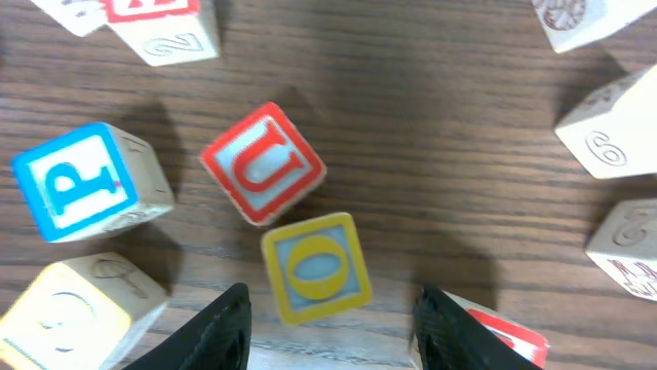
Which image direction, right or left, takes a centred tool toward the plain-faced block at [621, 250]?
right
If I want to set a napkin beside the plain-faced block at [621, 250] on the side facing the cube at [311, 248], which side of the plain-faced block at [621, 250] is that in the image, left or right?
left
